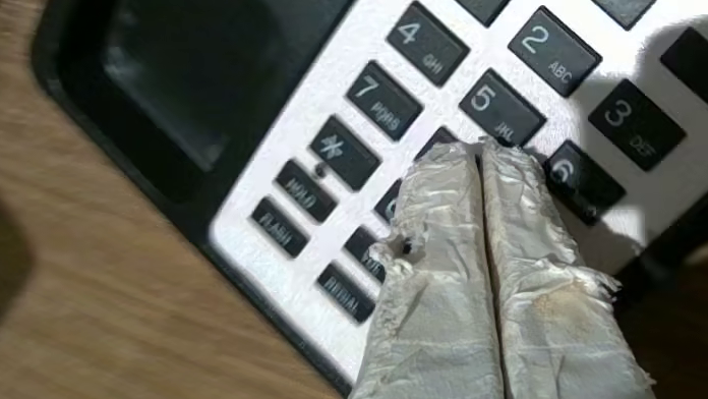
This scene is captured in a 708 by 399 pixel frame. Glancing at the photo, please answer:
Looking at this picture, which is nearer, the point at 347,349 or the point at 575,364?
the point at 575,364

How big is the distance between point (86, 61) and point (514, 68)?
0.115m

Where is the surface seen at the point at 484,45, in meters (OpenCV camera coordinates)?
(0.024, -0.029, 0.120)

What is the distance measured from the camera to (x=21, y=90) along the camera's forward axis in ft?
0.702

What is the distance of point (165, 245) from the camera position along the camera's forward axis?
20.3 cm

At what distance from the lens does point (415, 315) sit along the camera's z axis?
0.086 m

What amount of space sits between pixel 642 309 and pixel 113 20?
0.496 feet

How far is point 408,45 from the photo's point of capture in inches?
4.98

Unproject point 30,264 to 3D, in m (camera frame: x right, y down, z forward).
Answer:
(-0.107, 0.021, 0.227)

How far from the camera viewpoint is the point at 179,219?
6.41 inches

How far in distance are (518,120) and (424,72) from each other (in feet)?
0.068

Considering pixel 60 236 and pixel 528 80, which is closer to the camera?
pixel 528 80

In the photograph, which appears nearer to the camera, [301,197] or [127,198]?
[301,197]

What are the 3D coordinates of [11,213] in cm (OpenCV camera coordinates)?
(-11.2, 0.4, 22.6)

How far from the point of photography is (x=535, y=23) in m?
0.114

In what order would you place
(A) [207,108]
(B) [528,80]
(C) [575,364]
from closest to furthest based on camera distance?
1. (C) [575,364]
2. (B) [528,80]
3. (A) [207,108]

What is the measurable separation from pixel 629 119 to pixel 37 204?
0.612 ft

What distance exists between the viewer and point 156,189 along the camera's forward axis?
16.6 cm

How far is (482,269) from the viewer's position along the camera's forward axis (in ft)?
0.299

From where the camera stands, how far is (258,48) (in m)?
0.150

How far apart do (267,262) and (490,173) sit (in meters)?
0.065

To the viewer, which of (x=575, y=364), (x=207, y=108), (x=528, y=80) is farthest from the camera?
(x=207, y=108)

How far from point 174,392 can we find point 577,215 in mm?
147
